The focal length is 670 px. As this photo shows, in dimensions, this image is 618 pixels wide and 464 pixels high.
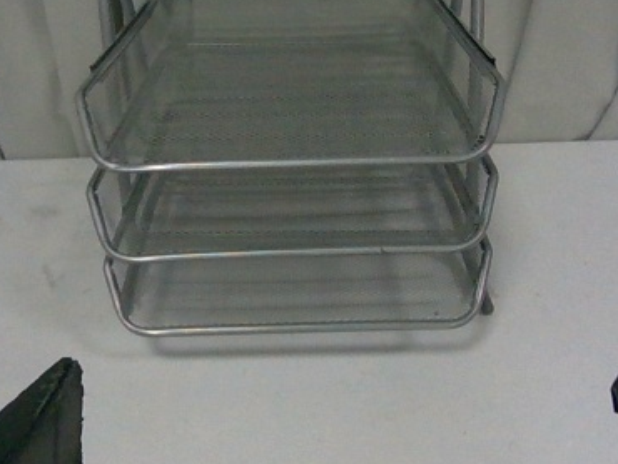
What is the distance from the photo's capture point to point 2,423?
81 millimetres

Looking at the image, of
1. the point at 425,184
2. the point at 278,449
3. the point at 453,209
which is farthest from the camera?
the point at 425,184

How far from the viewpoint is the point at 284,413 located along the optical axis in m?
0.443

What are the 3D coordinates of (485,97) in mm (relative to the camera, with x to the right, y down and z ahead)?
(114, -88, 436)

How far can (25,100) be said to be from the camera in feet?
2.294

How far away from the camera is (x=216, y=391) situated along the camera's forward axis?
1.504 ft

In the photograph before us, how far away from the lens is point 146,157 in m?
0.403

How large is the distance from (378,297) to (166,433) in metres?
0.203

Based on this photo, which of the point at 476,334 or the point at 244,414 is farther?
the point at 476,334

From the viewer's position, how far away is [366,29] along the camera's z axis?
688 mm

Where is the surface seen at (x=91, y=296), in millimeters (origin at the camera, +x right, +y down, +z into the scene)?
(-181, 53, 545)

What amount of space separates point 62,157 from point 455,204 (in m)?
0.452

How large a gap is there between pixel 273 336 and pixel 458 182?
179 mm

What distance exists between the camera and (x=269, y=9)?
670mm

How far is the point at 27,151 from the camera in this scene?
74.2 centimetres

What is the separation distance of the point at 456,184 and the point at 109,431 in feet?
0.970

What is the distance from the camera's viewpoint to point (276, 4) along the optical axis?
66.8cm

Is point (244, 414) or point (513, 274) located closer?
point (244, 414)

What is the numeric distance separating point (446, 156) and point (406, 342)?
0.168m

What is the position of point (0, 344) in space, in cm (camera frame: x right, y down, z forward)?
(-23.4, 8.6, 49.4)

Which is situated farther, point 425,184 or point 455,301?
point 425,184

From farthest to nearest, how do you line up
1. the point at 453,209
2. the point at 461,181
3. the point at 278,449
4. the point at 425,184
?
the point at 425,184 > the point at 453,209 > the point at 461,181 > the point at 278,449

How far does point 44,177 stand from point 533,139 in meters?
0.557
